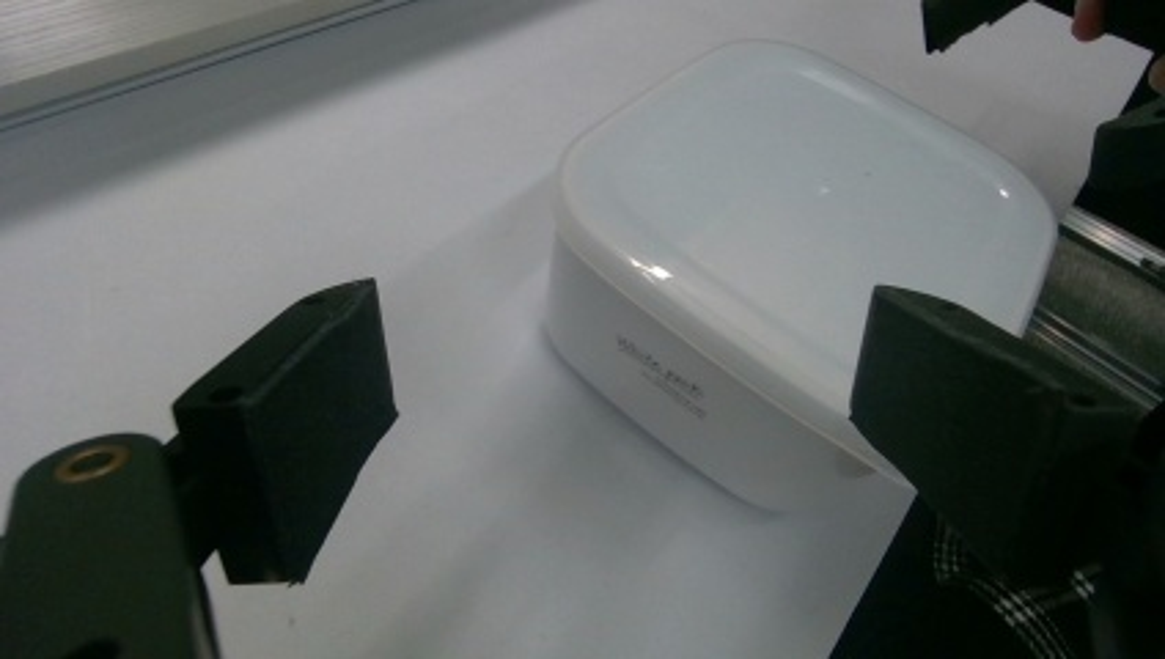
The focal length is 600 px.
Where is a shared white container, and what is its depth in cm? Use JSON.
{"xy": [770, 190], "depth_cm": 15.7}
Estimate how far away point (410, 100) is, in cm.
25.2
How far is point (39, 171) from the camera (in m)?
0.20
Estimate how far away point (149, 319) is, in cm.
17.4
